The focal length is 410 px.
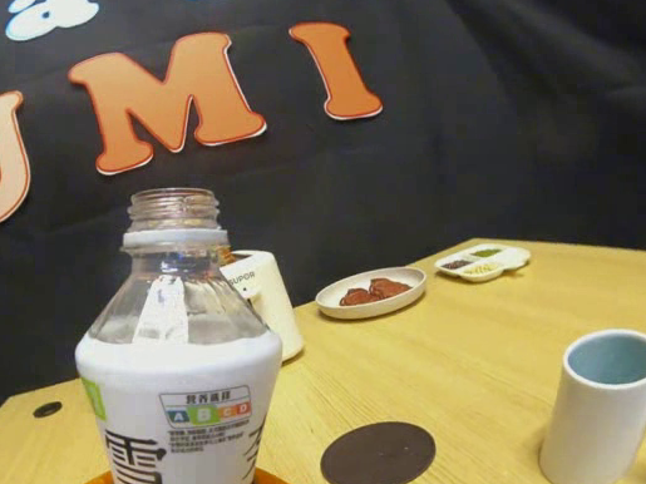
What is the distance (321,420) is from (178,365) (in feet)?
1.061

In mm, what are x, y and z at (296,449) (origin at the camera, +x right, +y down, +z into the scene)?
(-11, 200, 310)

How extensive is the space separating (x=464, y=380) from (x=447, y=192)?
690 mm

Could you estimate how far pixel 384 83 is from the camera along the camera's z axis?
0.933 m

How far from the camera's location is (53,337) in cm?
61.6

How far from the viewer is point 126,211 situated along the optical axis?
2.209 feet

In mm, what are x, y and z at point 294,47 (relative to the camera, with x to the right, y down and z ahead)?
(-25, -505, 839)

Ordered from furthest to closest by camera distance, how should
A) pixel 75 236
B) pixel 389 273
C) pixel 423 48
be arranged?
1. pixel 423 48
2. pixel 389 273
3. pixel 75 236

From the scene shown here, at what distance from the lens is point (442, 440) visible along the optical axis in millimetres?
284

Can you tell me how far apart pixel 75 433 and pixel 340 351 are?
0.354 meters

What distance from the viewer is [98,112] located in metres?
0.660

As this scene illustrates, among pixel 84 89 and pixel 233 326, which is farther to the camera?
pixel 84 89

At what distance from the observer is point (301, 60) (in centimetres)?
84.2

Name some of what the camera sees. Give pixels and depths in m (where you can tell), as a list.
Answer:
- dark round coaster [378, 457]: 0.278 m
- mug [608, 406]
- juice bottle [178, 434]: 0.076 m

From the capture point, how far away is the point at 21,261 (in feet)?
1.958

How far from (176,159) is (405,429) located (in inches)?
24.97

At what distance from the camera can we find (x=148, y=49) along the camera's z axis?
70.8 centimetres

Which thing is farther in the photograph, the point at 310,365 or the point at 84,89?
the point at 84,89
